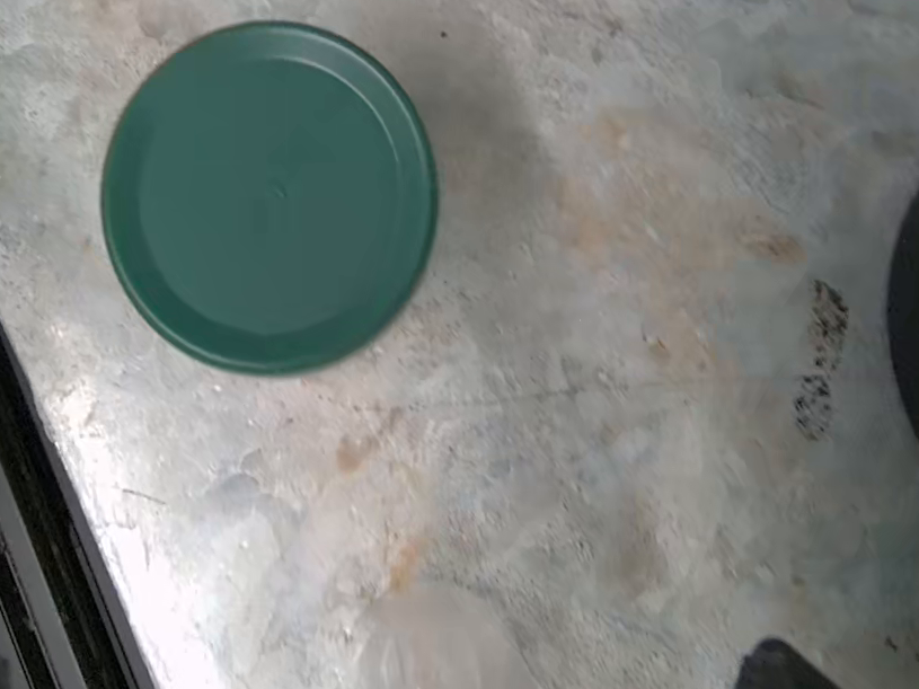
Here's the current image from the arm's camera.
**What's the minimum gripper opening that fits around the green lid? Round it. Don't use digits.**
Eight centimetres.

